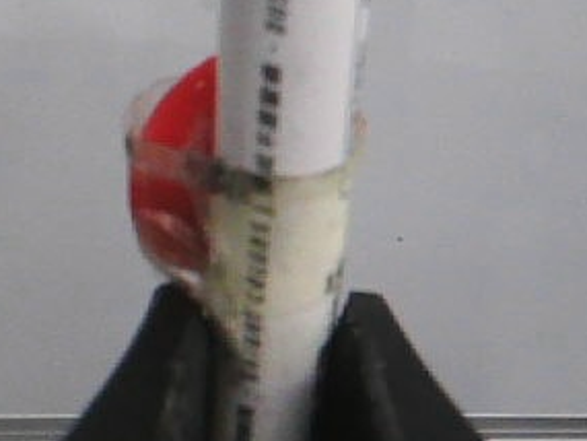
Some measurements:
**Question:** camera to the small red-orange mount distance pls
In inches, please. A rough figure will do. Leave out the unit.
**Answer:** 4

